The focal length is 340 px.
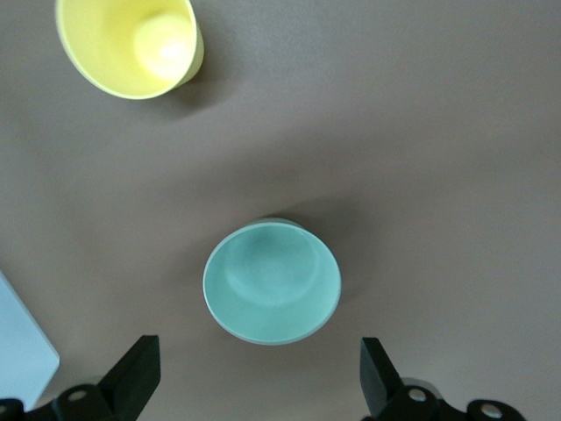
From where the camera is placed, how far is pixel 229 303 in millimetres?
318

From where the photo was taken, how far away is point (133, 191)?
306 millimetres

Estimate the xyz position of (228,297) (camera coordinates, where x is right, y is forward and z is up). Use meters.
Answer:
(-0.052, 0.321, -0.079)

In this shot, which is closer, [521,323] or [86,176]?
[86,176]

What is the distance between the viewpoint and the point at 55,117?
0.28 meters

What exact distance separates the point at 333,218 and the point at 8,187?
29.3cm

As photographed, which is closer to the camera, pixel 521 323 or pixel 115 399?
pixel 115 399

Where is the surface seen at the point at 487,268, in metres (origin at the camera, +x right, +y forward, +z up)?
(0.211, 0.348, -0.056)

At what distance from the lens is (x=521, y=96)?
0.29m

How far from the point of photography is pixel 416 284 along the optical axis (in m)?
0.35

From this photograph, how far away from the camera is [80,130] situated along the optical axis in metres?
0.28

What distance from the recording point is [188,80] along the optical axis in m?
0.25

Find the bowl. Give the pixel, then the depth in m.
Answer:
[273,281], 0.336 m

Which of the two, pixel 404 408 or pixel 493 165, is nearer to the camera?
pixel 404 408

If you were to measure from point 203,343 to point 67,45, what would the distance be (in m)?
0.29

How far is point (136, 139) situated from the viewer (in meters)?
0.29

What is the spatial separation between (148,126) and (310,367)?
0.30 m

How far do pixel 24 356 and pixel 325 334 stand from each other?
0.30 metres
